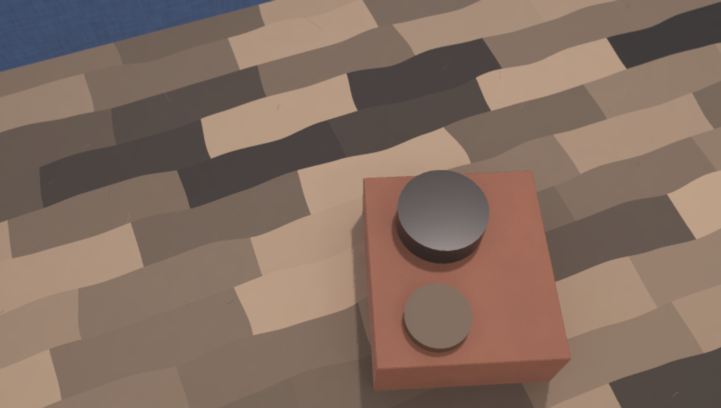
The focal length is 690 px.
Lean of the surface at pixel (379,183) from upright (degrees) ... 90°
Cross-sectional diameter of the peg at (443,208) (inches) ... 2 inches
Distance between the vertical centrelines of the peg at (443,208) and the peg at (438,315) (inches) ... 2 inches
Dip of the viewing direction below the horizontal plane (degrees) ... 61°
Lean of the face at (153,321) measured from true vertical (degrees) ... 90°
